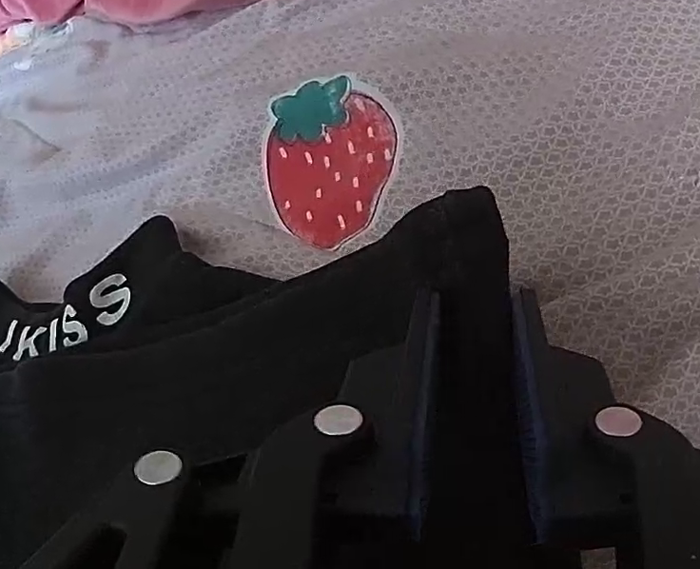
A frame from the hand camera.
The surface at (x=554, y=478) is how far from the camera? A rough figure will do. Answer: 0.07 metres.
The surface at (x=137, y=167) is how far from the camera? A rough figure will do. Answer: 0.27 metres.
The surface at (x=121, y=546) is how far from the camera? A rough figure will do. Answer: 0.07 metres.
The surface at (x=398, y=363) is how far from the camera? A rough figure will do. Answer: 0.10 metres.
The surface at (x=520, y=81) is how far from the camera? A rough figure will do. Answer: 0.19 metres.
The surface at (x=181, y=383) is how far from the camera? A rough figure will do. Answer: 0.18 metres.
